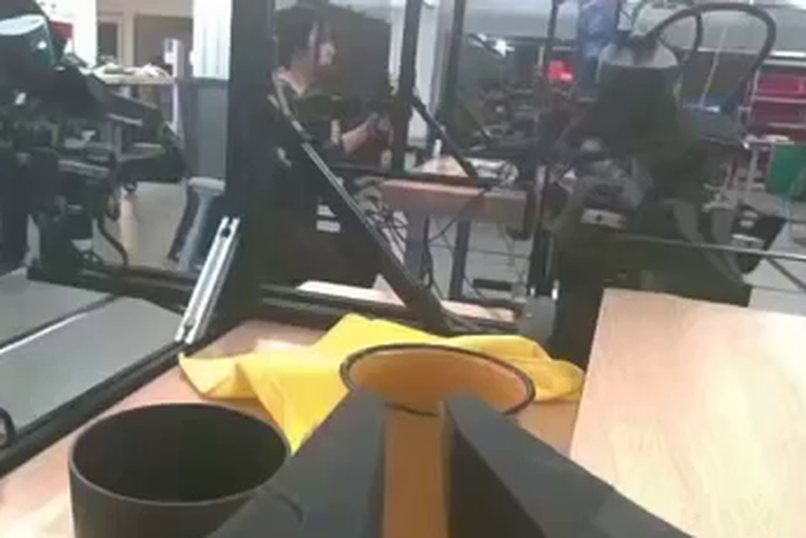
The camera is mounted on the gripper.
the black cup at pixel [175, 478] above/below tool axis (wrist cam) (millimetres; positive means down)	107
